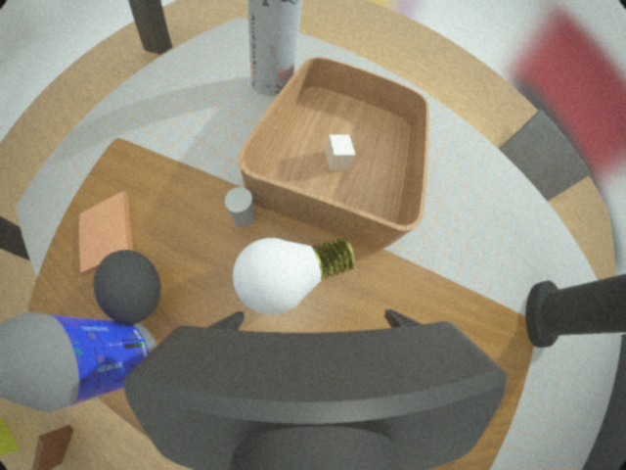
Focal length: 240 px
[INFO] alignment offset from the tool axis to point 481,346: 174mm right / 68mm down.
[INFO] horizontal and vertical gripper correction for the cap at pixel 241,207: 53mm left / 68mm up.
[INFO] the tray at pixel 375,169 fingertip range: 157mm.
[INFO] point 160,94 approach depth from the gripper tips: 126mm.
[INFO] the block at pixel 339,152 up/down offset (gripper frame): 116mm up.
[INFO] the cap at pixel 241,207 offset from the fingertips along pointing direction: 32mm.
